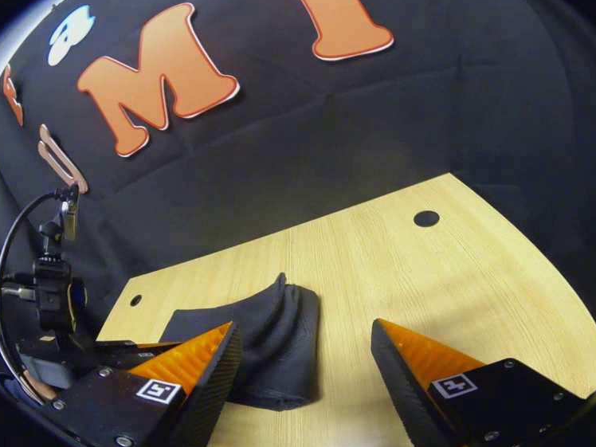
Judge whether the spot at [364, 95] lies more than 60 cm away from the camera. True or false? False.
Give the 3D distance separating the spot at [227, 243] and the spot at [385, 171]. ~47.7 cm.
Give an estimate of the distance between the spot at [270, 345] and the spot at [154, 288]. ~56.4 cm.
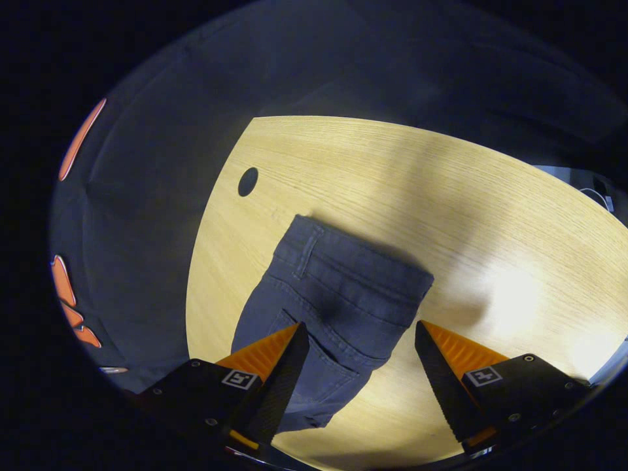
Judge whether the spot at [190, 295] lies more than 30 cm away from the camera. True or false? True.
Give the 3D distance separating the spot at [513, 237] and the spot at [469, 201]. ~5.4 cm.
Give an estimate of the distance between the spot at [348, 372] and the spot at [178, 233]. ~42.1 cm.
